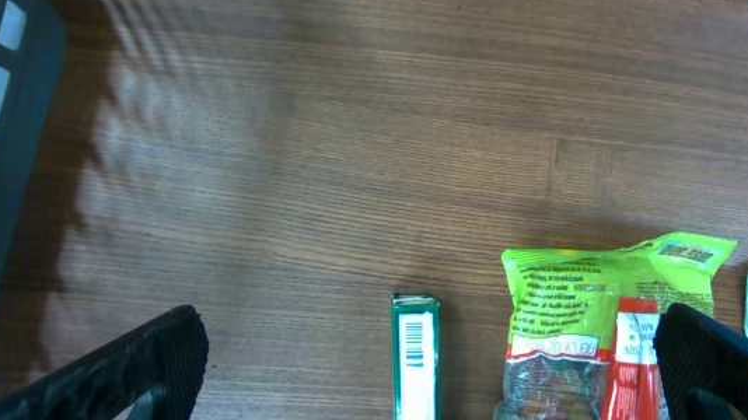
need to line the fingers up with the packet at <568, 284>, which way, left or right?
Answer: Right
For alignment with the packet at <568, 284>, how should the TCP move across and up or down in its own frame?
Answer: Right 7.1 cm, then down 8.8 cm
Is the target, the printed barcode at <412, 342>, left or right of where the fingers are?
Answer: Left
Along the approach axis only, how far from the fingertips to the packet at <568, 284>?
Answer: 11.8 cm
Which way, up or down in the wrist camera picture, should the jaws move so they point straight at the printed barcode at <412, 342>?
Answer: Down
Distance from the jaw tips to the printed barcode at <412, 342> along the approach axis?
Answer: 9.7 cm
